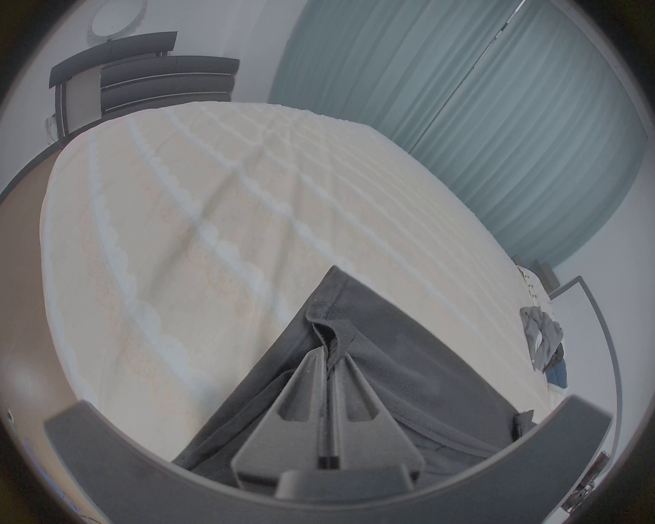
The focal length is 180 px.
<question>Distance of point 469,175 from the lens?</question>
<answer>105.9 cm</answer>
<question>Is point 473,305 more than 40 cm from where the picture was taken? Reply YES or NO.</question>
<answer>NO</answer>
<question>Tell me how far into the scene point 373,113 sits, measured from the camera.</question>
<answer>119.7 cm</answer>
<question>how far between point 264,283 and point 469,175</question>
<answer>164.1 cm</answer>
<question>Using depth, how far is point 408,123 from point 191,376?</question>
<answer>172.0 cm</answer>
